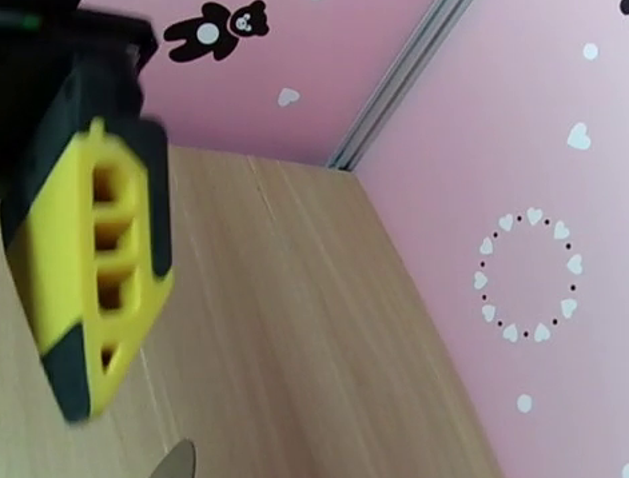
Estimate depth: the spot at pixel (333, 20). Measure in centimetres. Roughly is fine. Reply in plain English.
Relative to the camera, the spot at pixel (333, 20) sits at a depth of 81 centimetres.
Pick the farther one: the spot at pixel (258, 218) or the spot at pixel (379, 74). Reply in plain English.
Of the spot at pixel (258, 218) and the spot at pixel (379, 74), the one sitting further away is the spot at pixel (379, 74).
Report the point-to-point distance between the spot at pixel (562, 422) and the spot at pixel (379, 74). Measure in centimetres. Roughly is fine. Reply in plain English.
The spot at pixel (562, 422) and the spot at pixel (379, 74) sit about 62 centimetres from each other.
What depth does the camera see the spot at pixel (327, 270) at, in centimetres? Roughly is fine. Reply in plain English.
Measured from the camera, the spot at pixel (327, 270) is 75 centimetres away.
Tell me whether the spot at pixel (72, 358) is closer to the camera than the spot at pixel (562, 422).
yep
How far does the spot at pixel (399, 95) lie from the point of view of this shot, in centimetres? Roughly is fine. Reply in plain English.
The distance from the camera to the spot at pixel (399, 95) is 92 centimetres.
